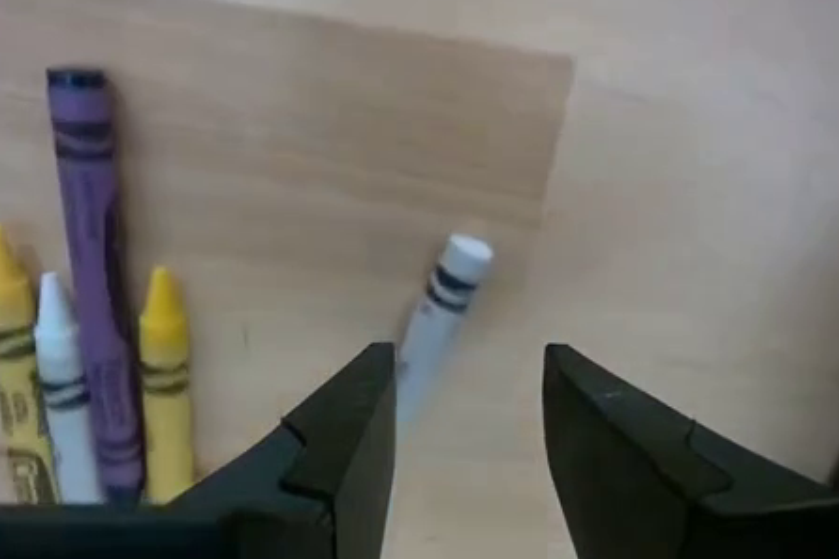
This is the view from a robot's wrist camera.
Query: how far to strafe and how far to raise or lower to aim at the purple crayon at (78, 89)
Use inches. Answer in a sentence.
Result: Shift 2.5 inches left and 1.9 inches up.
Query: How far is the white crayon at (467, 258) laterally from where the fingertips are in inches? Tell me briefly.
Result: Roughly 0.1 inches left for the white crayon at (467, 258).
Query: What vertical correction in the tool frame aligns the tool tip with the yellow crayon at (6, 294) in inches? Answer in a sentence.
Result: You need 0.6 inches up.
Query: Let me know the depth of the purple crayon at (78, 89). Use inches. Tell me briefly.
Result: About 3.7 inches.
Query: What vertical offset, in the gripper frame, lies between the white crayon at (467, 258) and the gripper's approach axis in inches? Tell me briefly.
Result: Just 0.7 inches up.
